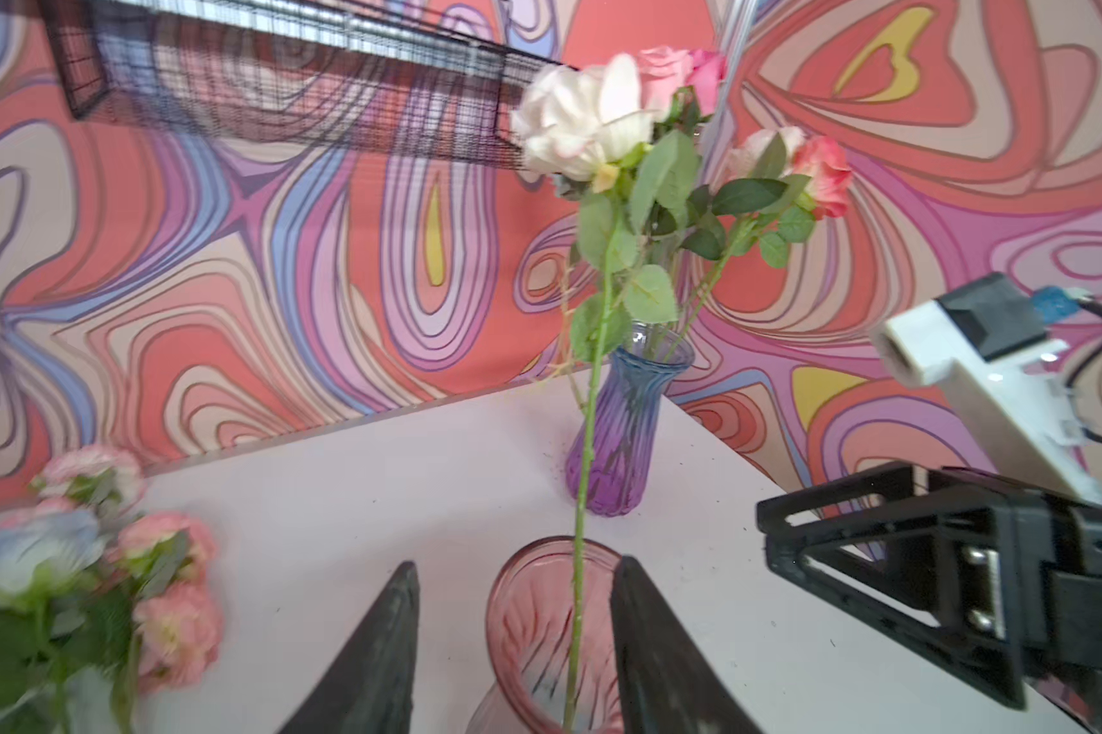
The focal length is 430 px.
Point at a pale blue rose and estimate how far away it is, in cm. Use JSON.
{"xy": [40, 553], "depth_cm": 33.8}
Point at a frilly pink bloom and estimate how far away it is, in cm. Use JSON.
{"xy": [177, 617], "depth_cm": 33.3}
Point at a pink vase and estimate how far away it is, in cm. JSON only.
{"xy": [532, 591], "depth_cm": 24.2}
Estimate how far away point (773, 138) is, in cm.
47.8
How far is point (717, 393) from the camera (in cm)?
79.2
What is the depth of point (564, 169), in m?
0.260
